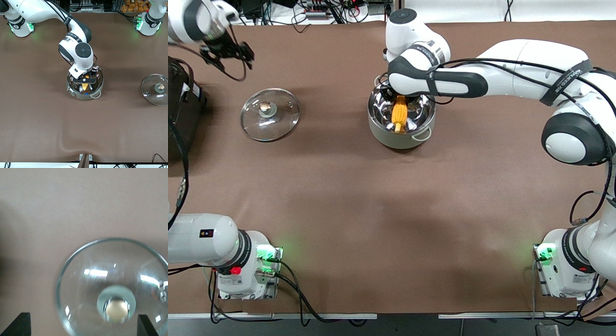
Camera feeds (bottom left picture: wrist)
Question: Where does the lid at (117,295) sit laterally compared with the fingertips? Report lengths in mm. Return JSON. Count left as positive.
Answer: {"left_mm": -48}

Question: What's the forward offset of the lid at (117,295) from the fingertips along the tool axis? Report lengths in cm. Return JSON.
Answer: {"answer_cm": 15.3}

